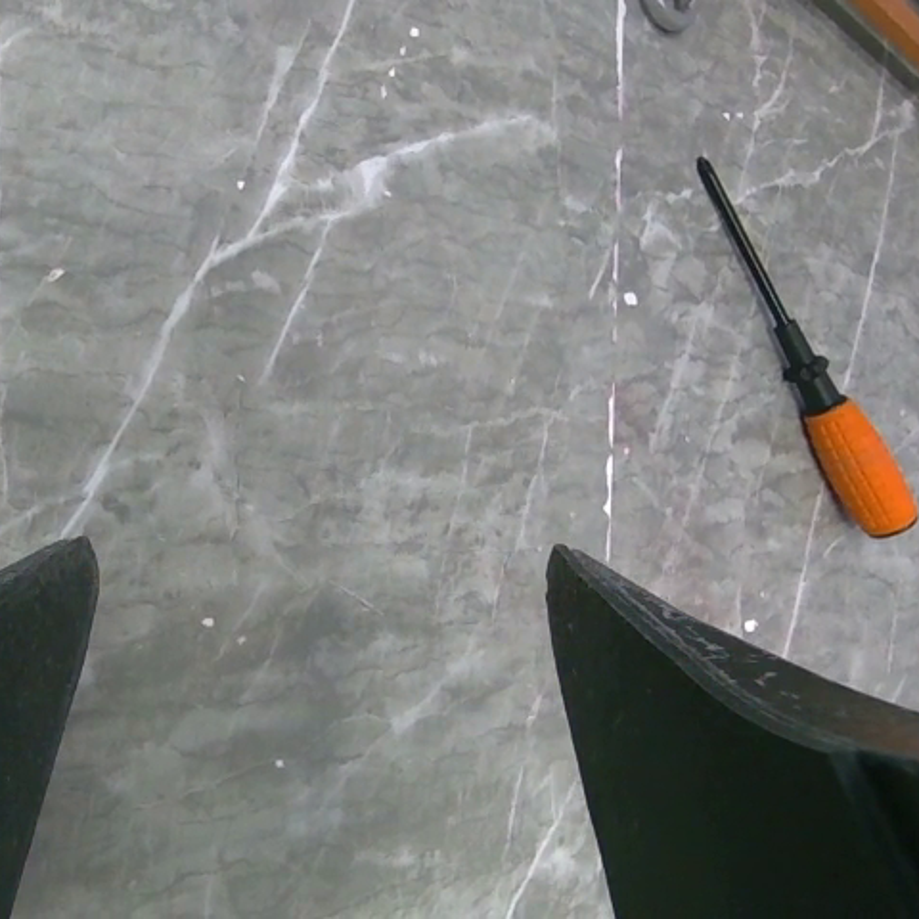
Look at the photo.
The screwdriver seen at column 847, row 445: left or right of the hand? Tell me briefly.
Right, no doubt.
How much distance separates the camera from the screwdriver seen at column 847, row 445? Tell me briefly.
Around 35.9 cm.
